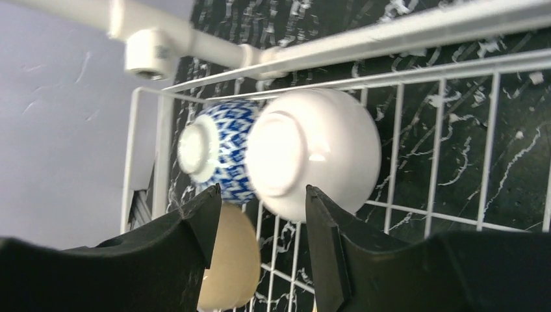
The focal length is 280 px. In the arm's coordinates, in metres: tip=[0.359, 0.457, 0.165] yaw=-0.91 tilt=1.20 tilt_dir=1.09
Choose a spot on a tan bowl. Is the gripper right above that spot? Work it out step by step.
Tan bowl: pixel (232, 276)
Spot straight below the gripper: (381, 192)
Offset right in the picture ≈ -0.115 m
Offset up in the picture ≈ -0.076 m
Picture right, in the arm's axes = (cos(yaw), sin(yaw)) = (cos(-0.91), sin(-0.91)) = (0.614, -0.790)
Picture up, in the arm's axes = (-sin(yaw), cos(yaw)) = (0.790, 0.614)
Move = offset right · picture right + offset up · picture up = -0.115 · (0.614, -0.790) + (-0.076) · (0.790, 0.614) = (-0.131, 0.044) m
Goal = tip + move = (0.359, 0.457) + (-0.131, 0.044) = (0.228, 0.501) m
Length of the move = √((-0.131)² + 0.044²) = 0.138 m
Lined up (within 0.02 m)? 0.138 ≥ 0.02, so no
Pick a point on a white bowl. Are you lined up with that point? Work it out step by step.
White bowl: pixel (312, 142)
Spot straight below the gripper: (381, 192)
Offset right in the picture ≈ 0.002 m
Offset up in the picture ≈ 0.032 m
Picture right, in the arm's axes = (cos(yaw), sin(yaw)) = (cos(-0.91), sin(-0.91)) = (0.614, -0.790)
Picture up, in the arm's axes = (-sin(yaw), cos(yaw)) = (0.790, 0.614)
Move = offset right · picture right + offset up · picture up = 0.002 · (0.614, -0.790) + 0.032 · (0.790, 0.614) = (0.027, 0.018) m
Goal = tip + move = (0.359, 0.457) + (0.027, 0.018) = (0.386, 0.475) m
Length of the move = √(0.027² + 0.018²) = 0.032 m
Lined up (within 0.02 m)? 0.032 ≥ 0.02, so no
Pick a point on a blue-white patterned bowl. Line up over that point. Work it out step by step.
Blue-white patterned bowl: pixel (213, 138)
Spot straight below the gripper: (381, 192)
Offset right in the picture ≈ -0.114 m
Offset up in the picture ≈ 0.053 m
Picture right, in the arm's axes = (cos(yaw), sin(yaw)) = (cos(-0.91), sin(-0.91)) = (0.614, -0.790)
Picture up, in the arm's axes = (-sin(yaw), cos(yaw)) = (0.790, 0.614)
Move = offset right · picture right + offset up · picture up = -0.114 · (0.614, -0.790) + 0.053 · (0.790, 0.614) = (-0.028, 0.123) m
Goal = tip + move = (0.359, 0.457) + (-0.028, 0.123) = (0.331, 0.580) m
Length of the move = √((-0.028)² + 0.123²) = 0.126 m
Lined up before the move (within 0.02 m)? 0.126 ≥ 0.02, so no
